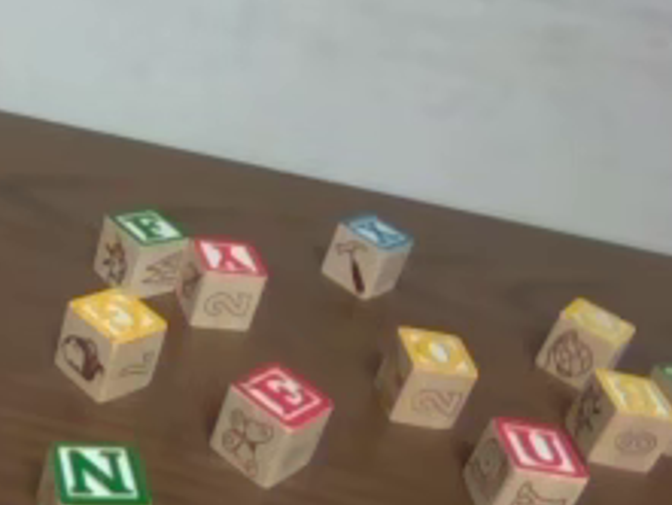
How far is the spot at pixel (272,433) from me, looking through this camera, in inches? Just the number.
14.2
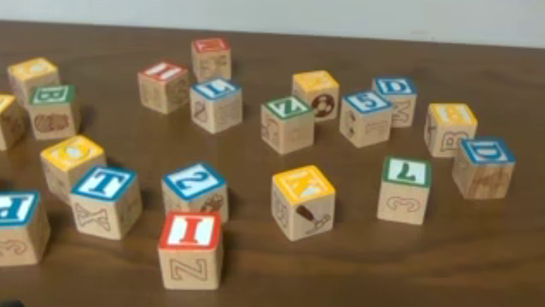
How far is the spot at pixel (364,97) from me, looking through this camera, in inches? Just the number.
16.9
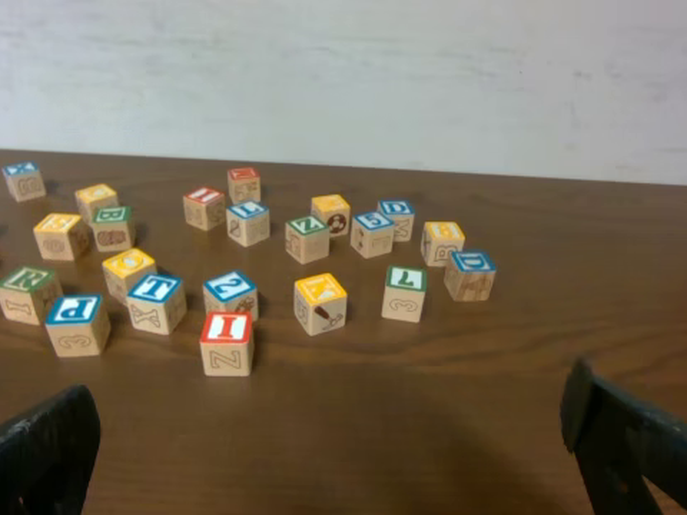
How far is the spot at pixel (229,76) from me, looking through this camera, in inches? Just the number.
21.4
